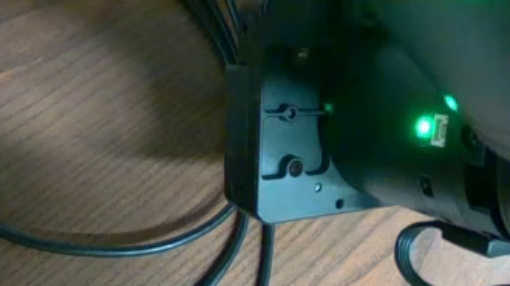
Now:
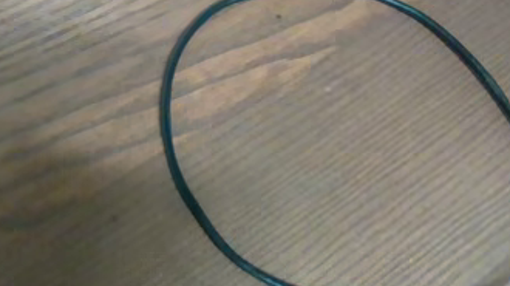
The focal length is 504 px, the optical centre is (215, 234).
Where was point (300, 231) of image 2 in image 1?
[157, 183]
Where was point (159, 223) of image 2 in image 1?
out of view
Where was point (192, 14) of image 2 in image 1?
out of view
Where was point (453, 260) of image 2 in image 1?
hidden
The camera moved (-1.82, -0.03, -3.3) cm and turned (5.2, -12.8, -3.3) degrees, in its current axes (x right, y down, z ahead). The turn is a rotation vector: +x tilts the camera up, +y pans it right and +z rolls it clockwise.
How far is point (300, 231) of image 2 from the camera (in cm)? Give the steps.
Same point in image 1: (157, 183)
Lens distortion: small
Corrected for the turn = (157, 183) rotated by (-5.2, 12.8, 3.3) degrees = (272, 229)
Shift in x = 272 − 300 = -28 px
Pixels from centre = 272 − 215 = 57 px
Depth = (focal length × move right − pixels from centre × move ahead) ÷ shift = (504 × (-1.82) − 57 × (-3.3)) ÷ (-28) = (-917.28 − (-188.1)) ÷ (-28) = -729.18 ÷ (-28) = 26.0 cm
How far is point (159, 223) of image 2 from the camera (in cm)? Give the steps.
Same point in image 1: out of view, so can't triangulate
Estimated depth ≈ 24.8 cm
